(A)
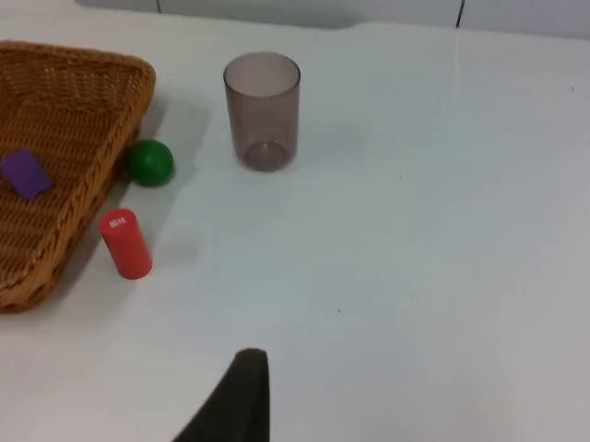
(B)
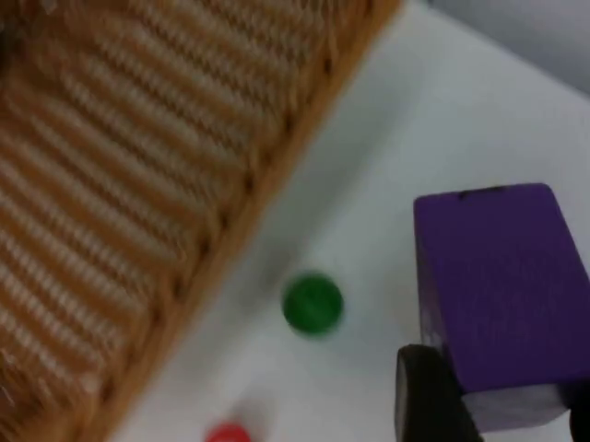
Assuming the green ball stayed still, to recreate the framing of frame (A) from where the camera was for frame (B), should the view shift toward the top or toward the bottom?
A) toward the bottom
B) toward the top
A) toward the bottom

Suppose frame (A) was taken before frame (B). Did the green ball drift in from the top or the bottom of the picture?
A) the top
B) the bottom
A) the top

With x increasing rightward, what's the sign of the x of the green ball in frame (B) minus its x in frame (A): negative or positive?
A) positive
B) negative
A) positive

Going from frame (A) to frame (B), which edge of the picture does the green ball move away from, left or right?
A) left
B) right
A) left

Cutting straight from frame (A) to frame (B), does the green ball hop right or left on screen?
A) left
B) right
B) right

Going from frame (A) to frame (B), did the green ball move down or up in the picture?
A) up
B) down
B) down

